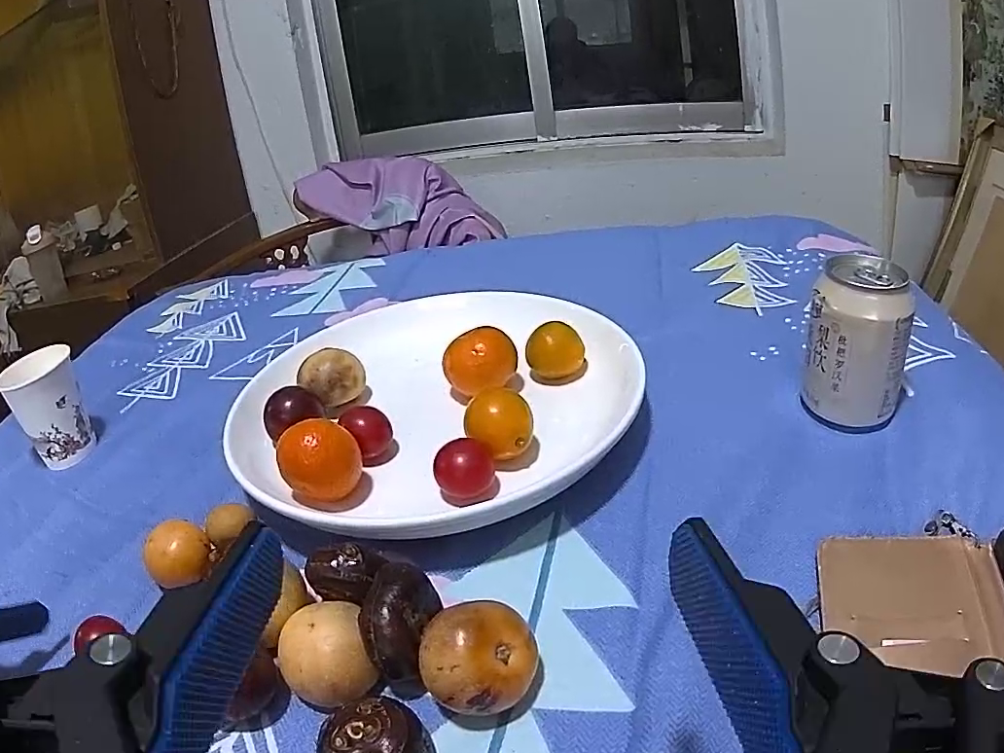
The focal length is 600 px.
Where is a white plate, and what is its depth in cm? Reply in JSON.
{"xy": [402, 340], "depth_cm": 45.7}
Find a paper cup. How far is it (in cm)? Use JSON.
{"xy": [39, 388], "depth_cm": 35.9}
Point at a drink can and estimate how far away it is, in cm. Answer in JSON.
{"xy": [861, 301], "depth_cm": 27.1}
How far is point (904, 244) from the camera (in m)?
1.235
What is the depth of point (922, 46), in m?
0.966
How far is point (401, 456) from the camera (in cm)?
34.3
